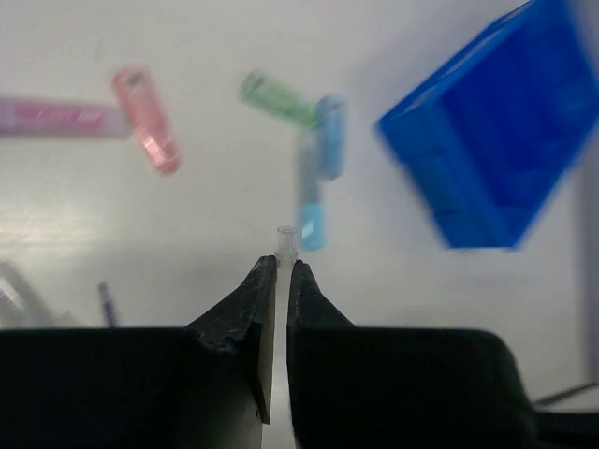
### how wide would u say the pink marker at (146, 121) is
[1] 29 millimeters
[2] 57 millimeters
1

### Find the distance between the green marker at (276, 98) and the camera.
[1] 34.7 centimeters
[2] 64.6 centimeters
1

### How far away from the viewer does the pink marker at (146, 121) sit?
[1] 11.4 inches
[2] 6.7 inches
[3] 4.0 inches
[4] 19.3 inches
1

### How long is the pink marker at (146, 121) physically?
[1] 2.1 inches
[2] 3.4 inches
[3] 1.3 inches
2

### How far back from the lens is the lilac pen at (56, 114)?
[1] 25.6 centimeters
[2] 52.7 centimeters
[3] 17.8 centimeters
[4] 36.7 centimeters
1

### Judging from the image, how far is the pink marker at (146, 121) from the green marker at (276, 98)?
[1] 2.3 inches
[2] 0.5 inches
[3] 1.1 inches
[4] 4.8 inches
4

